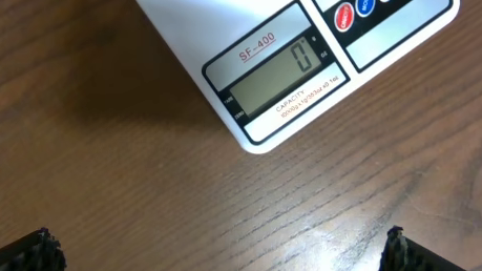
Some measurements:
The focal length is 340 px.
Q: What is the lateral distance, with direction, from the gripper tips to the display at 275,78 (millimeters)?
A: right: 30 mm
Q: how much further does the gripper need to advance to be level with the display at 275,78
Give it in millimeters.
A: 118 mm
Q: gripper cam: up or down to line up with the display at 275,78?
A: up
